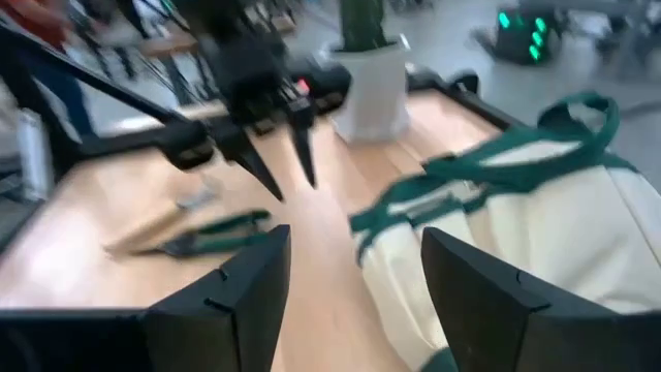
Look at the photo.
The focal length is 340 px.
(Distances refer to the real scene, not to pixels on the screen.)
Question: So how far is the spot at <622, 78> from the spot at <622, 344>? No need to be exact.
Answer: distance from the spot at <622, 78> to the spot at <622, 344> is roughly 143 inches

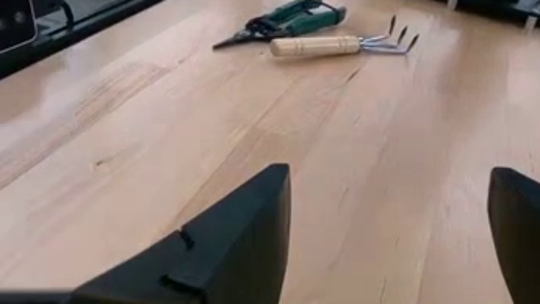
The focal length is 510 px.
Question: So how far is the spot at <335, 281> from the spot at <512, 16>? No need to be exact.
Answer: distance from the spot at <335, 281> to the spot at <512, 16> is roughly 20 inches

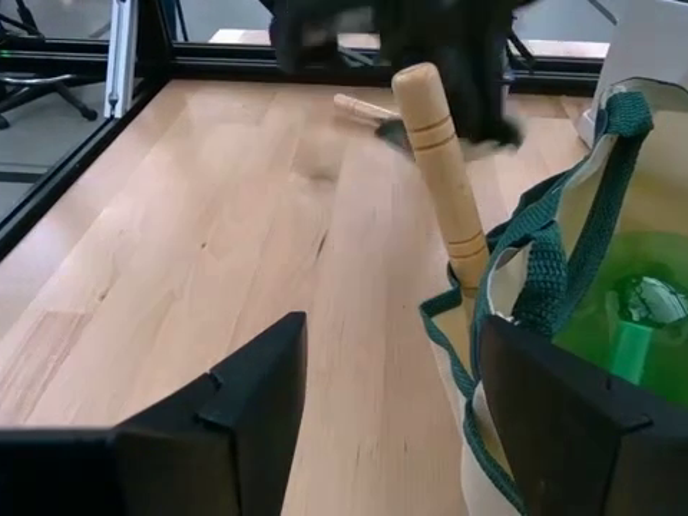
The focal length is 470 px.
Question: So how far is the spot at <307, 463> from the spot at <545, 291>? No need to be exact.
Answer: distance from the spot at <307, 463> to the spot at <545, 291> is roughly 6 inches

